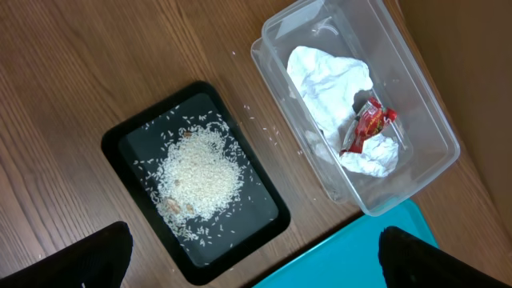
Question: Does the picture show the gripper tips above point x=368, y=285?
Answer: Yes.

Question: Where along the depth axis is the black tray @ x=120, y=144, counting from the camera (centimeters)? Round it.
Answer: About 41 cm from the camera.

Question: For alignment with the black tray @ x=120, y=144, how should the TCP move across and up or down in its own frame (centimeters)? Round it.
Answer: You'd move 22 cm left and 10 cm down.

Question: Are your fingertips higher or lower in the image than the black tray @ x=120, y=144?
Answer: In the image, the fingertips appear lower than the black tray @ x=120, y=144.

